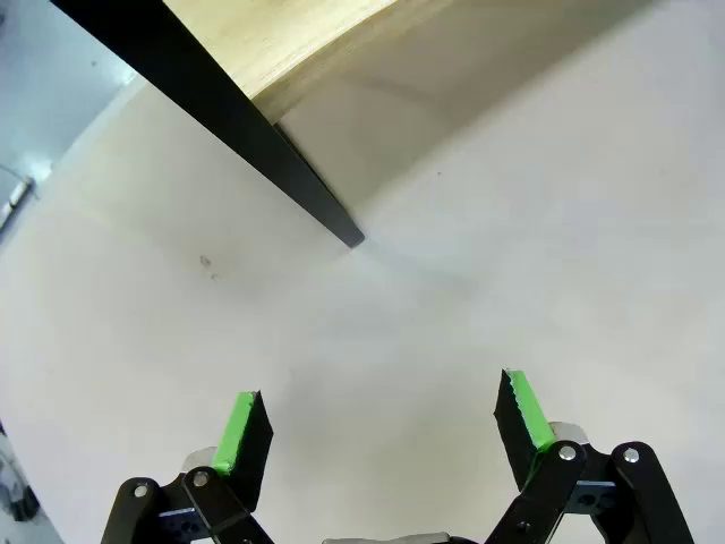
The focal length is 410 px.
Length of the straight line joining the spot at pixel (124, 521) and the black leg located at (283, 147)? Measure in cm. 11.5cm.
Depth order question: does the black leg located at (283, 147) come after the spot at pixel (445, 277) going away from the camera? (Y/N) N.
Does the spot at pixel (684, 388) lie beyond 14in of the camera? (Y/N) N.
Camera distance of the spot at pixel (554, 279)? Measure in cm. 21.1cm.
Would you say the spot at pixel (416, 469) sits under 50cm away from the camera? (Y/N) Y.
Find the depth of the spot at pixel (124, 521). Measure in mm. 71mm.
